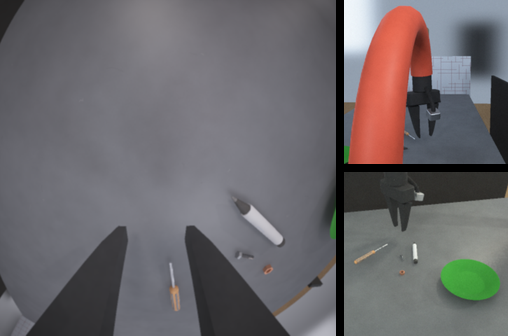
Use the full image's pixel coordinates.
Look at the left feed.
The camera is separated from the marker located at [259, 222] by 13 centimetres.
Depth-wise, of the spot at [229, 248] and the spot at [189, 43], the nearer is the spot at [189, 43].
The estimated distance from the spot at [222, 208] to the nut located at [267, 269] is 14 centimetres.
